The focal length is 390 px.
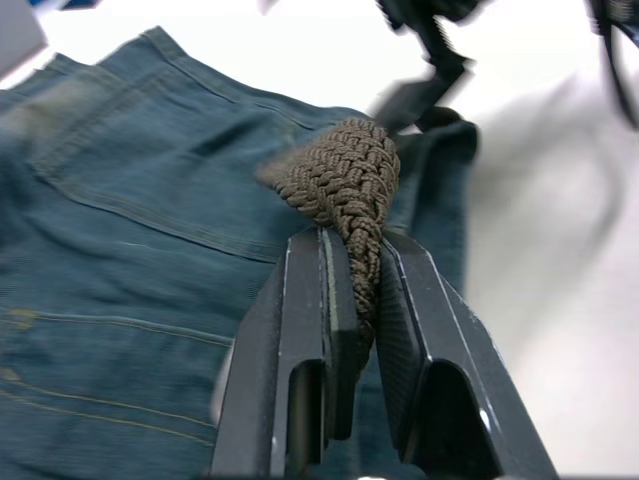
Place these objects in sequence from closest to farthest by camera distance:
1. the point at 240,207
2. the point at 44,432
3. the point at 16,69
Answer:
the point at 44,432 → the point at 240,207 → the point at 16,69

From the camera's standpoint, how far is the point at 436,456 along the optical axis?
6.2 cm

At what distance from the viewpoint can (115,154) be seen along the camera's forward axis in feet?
0.953

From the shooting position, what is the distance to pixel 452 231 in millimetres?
217

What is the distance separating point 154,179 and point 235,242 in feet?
0.296

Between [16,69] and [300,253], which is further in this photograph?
[16,69]

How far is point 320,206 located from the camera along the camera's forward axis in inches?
3.52

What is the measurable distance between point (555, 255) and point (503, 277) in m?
0.034

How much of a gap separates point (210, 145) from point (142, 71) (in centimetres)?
11.9

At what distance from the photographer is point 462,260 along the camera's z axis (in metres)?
0.207

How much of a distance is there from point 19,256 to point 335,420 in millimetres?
241

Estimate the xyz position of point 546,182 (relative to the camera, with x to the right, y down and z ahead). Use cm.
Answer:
(14.4, -3.4, 24.7)

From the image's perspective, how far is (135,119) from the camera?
0.317 metres

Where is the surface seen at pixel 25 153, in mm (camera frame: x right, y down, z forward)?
(-202, -58, 273)

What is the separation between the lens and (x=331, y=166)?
3.72 inches

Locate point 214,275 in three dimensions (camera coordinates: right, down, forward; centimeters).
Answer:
(-5.4, 2.0, 20.9)

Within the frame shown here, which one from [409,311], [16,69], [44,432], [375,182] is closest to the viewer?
[409,311]

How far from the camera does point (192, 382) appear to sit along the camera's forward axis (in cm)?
17.0

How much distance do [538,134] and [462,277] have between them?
0.149 m

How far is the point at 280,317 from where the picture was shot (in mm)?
63

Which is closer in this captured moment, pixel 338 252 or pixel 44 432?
pixel 338 252

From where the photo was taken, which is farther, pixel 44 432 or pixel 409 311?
pixel 44 432

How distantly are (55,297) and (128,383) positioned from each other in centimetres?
7.3
